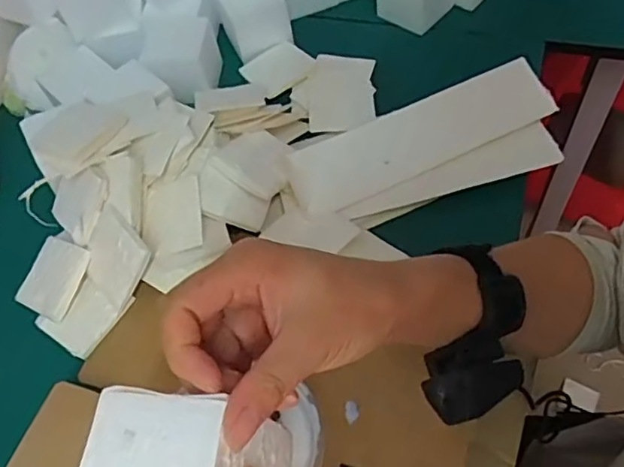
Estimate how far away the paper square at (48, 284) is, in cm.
53.8
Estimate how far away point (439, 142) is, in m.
0.549
